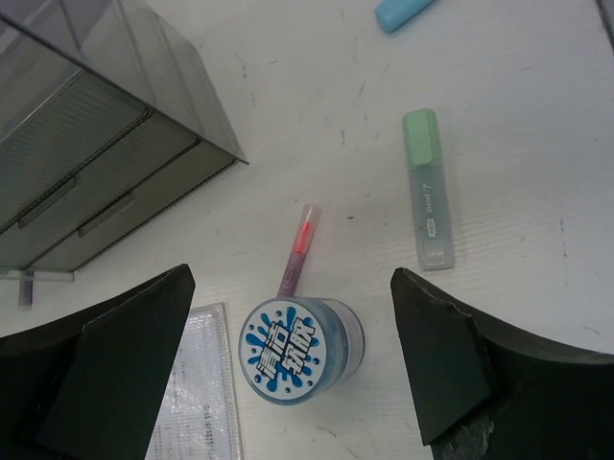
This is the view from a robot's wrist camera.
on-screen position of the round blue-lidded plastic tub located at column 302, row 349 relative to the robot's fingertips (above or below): below
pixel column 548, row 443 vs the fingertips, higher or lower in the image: lower
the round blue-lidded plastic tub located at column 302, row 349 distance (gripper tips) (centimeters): 8.8
